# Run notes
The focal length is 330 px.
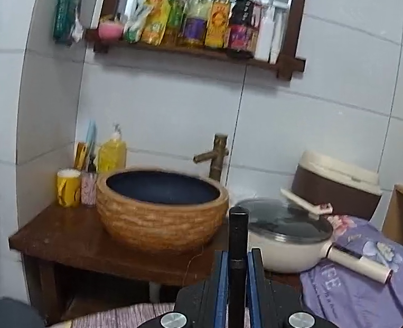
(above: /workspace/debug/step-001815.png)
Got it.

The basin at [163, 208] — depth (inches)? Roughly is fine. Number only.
30
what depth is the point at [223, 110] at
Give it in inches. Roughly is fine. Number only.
45
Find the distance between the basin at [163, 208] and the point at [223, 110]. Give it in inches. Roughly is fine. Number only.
20
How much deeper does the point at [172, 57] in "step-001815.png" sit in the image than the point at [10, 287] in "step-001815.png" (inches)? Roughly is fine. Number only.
9
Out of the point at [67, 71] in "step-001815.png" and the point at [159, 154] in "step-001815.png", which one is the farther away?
point at [159, 154] in "step-001815.png"
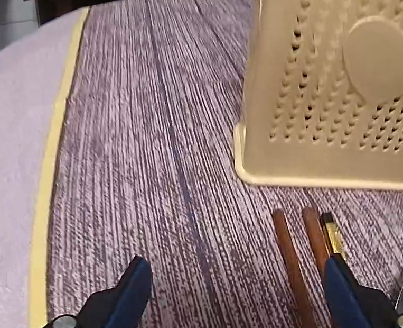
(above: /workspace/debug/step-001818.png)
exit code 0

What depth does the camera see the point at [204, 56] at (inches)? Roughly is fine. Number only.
13
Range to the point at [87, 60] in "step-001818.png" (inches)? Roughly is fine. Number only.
12
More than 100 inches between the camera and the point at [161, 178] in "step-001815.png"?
No
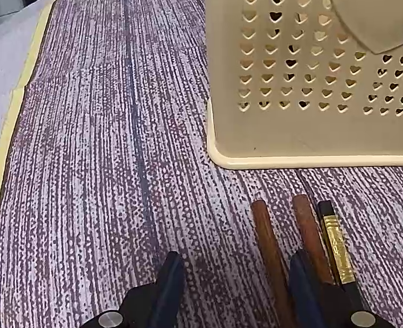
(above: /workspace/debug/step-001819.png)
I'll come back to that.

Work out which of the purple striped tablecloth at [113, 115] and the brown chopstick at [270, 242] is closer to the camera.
brown chopstick
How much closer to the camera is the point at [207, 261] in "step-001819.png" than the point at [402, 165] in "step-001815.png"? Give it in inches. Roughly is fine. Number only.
40
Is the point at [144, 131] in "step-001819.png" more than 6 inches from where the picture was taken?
Yes
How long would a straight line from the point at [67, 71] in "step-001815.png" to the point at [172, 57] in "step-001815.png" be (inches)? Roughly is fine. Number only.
15
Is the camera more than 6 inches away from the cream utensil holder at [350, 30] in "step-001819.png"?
No
